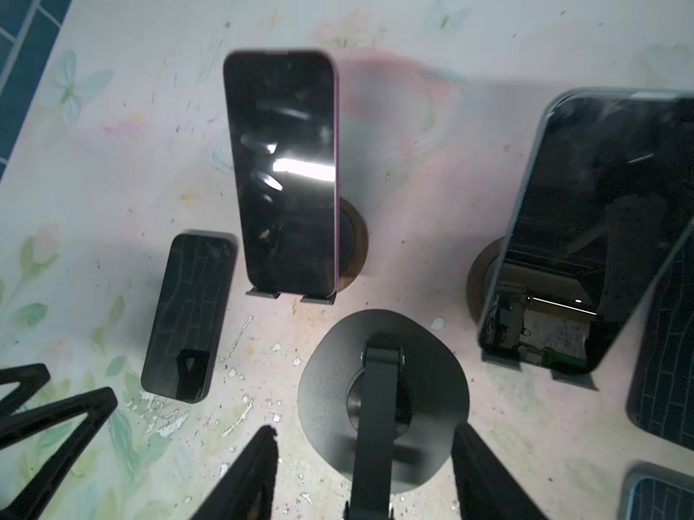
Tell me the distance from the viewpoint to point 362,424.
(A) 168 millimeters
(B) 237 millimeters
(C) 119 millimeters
C
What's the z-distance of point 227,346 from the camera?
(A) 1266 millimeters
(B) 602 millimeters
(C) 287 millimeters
C
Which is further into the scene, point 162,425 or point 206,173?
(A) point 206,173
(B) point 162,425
A
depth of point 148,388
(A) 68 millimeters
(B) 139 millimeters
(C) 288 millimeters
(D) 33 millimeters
C
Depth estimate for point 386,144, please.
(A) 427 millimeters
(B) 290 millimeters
B
